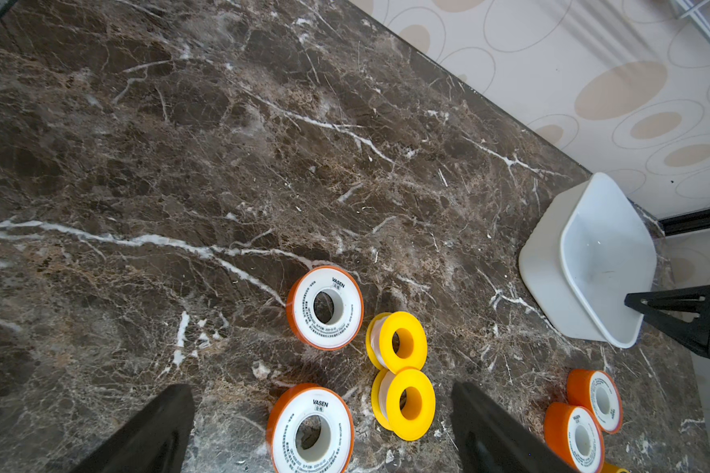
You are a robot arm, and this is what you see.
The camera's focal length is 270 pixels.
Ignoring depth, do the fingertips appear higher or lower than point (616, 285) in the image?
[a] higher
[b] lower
[b]
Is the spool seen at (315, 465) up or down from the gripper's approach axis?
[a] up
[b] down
[b]
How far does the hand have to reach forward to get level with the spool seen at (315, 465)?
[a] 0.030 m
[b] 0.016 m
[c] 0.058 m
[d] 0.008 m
[c]
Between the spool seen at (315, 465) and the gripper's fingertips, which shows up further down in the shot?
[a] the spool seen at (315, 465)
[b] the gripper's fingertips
[a]
